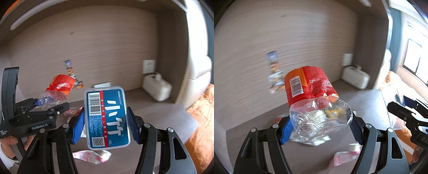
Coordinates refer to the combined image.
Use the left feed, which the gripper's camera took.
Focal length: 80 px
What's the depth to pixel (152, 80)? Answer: Maybe 16.3 in.
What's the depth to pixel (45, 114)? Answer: Maybe 4.3 in.
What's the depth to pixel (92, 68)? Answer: Maybe 15.7 in.
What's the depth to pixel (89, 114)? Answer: Maybe 3.8 in.
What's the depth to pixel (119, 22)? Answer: Maybe 12.1 in.
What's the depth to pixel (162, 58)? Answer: Maybe 15.5 in.
